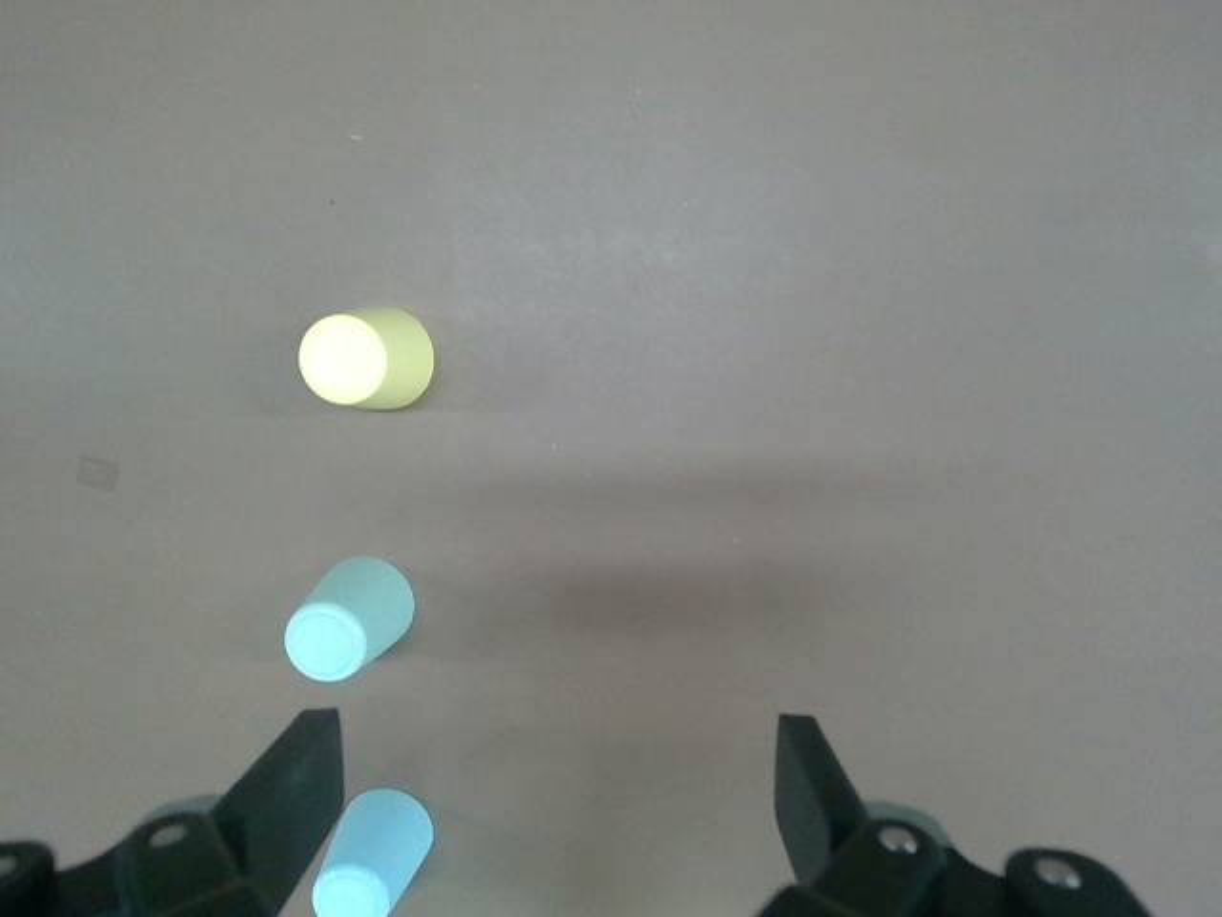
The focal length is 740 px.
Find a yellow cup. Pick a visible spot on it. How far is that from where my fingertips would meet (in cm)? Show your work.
Where the fingertips would meet: at (567, 730), depth: about 16.4 cm
Yellow cup: at (363, 358), depth: about 46.5 cm
Ahead = object depth - fingertip depth = 46.5 - 16.4 = 30.1 cm
Right of the fingertips: about -14.8 cm
Down from the fingertips: about -12.5 cm
Distance = sqrt(ahead^2 + right^2 + down^2) = sqrt(30.1^2 + (-14.8)^2 + (-12.5)^2) = 35.8 cm
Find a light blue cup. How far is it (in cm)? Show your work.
Position in the image: (354, 616)
Opposite edges: (299, 670), (397, 571)
Apparent size = sqrt((397 - 299)^2 + (670 - 571)^2) = 139 px
Actual size: about 9.8 cm
Distance = focal length * actual size / apparent size = 740 * 9.8 / 139 = 52.2 cm
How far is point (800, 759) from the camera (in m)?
0.135
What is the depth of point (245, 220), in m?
0.535
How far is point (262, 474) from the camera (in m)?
0.564
